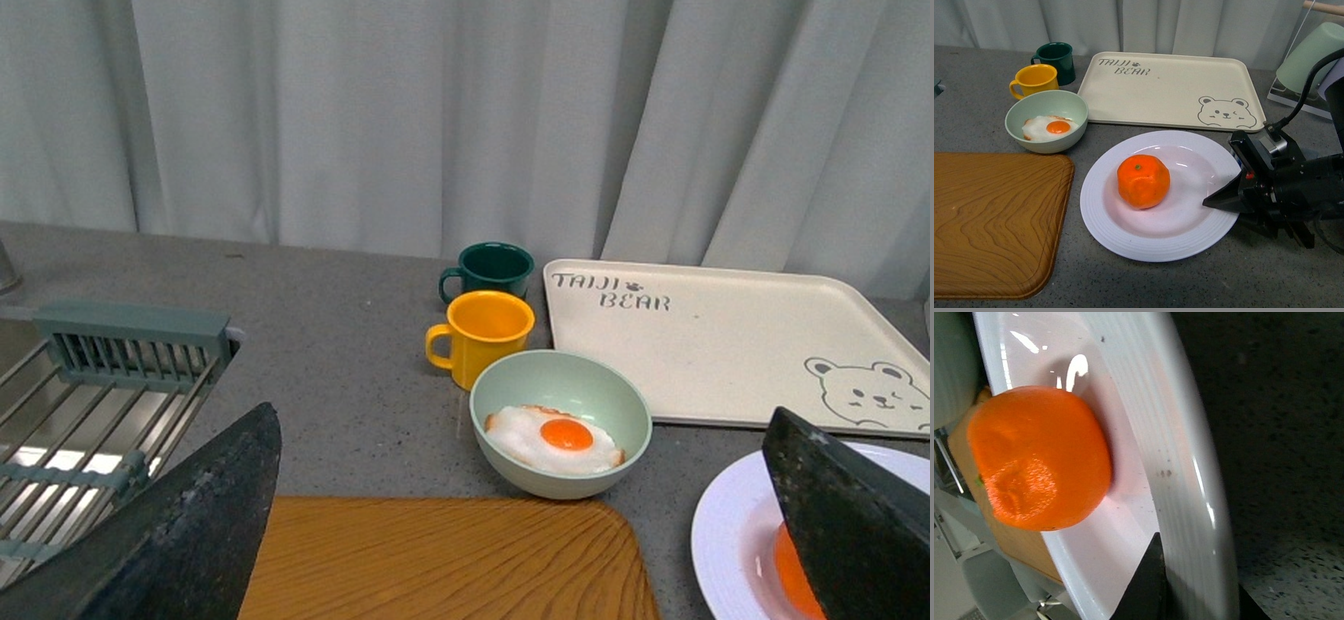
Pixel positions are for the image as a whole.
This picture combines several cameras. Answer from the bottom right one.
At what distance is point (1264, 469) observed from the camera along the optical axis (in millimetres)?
111

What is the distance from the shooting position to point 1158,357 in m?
0.058

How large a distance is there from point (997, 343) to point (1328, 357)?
186 millimetres

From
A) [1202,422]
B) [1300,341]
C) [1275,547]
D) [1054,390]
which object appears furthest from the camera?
[1054,390]

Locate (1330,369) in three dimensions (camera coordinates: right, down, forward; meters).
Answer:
(0.052, -0.026, 0.084)

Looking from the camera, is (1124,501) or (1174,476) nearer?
(1174,476)

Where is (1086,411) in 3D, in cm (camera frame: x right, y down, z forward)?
(-2.4, -2.5, 14.6)

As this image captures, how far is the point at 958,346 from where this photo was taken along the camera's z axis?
0.253 m

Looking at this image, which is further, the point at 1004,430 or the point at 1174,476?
the point at 1004,430

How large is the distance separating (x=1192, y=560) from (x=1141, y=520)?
88 millimetres

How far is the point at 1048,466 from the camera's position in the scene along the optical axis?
12.9 centimetres

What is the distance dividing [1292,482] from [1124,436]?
74 millimetres

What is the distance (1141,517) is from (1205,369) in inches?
3.06

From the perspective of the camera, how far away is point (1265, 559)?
12.8cm

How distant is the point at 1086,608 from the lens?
0.192m

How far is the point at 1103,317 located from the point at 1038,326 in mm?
108

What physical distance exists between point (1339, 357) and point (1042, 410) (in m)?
0.108

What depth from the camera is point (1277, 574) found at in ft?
0.416

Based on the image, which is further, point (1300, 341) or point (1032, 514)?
point (1032, 514)

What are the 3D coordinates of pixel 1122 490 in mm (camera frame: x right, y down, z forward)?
(-8, 13, 162)

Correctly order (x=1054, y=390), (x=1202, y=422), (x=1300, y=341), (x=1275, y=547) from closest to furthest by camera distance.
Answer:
1. (x=1202, y=422)
2. (x=1300, y=341)
3. (x=1275, y=547)
4. (x=1054, y=390)

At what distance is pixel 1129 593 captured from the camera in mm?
72

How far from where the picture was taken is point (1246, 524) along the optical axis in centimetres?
12.8
